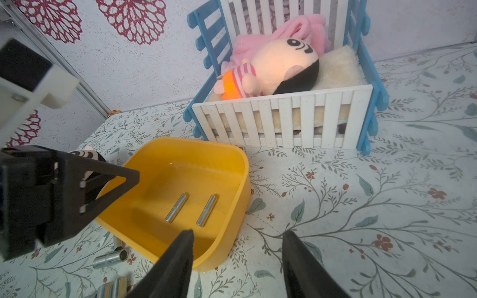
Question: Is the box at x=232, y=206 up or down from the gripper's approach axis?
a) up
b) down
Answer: b

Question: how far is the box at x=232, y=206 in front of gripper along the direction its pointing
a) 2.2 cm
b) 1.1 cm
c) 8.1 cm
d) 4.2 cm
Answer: c

